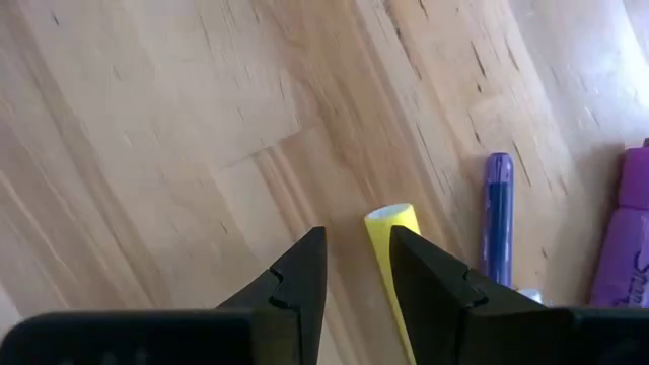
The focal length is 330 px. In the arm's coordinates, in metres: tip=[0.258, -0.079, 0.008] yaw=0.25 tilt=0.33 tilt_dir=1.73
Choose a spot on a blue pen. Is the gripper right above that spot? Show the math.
Blue pen: at (499, 172)
Going straight down, the gripper lands at: (356, 228)
Error right in the picture ≈ 0.056 m
Error up in the picture ≈ 0.023 m
Picture right, in the arm's axes = (cos(yaw), sin(yaw)) = (cos(0.25), sin(0.25)) = (0.969, 0.247)
Picture up, in the arm's axes = (-sin(yaw), cos(yaw)) = (-0.247, 0.969)
Move = error right × picture right + error up × picture up = 0.056 × (0.969, 0.247) + 0.023 × (-0.247, 0.969) = (0.049, 0.036) m
New position = tip + move = (0.258, -0.079) + (0.049, 0.036) = (0.307, -0.043) m
Distance to move = √(0.049² + 0.036²) = 0.061 m
Lined up (within 0.02 m)? 0.061 ≥ 0.02, so no
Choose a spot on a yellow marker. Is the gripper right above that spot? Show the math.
Yellow marker: at (395, 214)
Going straight down, the gripper lands at: (356, 228)
Error right in the picture ≈ 0.013 m
Error up in the picture ≈ 0.007 m
Picture right, in the arm's axes = (cos(yaw), sin(yaw)) = (cos(0.25), sin(0.25)) = (0.969, 0.247)
Picture up, in the arm's axes = (-sin(yaw), cos(yaw)) = (-0.247, 0.969)
Move = error right × picture right + error up × picture up = 0.013 × (0.969, 0.247) + 0.007 × (-0.247, 0.969) = (0.011, 0.010) m
New position = tip + move = (0.258, -0.079) + (0.011, 0.010) = (0.269, -0.069) m
Distance to move = √(0.011² + 0.010²) = 0.015 m
Lined up (within 0.02 m)? 0.015 < 0.02, so yes
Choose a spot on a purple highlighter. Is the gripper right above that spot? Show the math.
Purple highlighter: at (619, 292)
Going straight down, the gripper lands at: (356, 228)
Error right in the picture ≈ 0.102 m
Error up in the picture ≈ -0.024 m
Picture right, in the arm's axes = (cos(yaw), sin(yaw)) = (cos(0.25), sin(0.25)) = (0.969, 0.247)
Picture up, in the arm's axes = (-sin(yaw), cos(yaw)) = (-0.247, 0.969)
Move = error right × picture right + error up × picture up = 0.102 × (0.969, 0.247) + (-0.024) × (-0.247, 0.969) = (0.105, 0.002) m
New position = tip + move = (0.258, -0.079) + (0.105, 0.002) = (0.363, -0.077) m
Distance to move = √(0.105² + 0.002²) = 0.105 m
Lined up (within 0.02 m)? 0.105 ≥ 0.02, so no
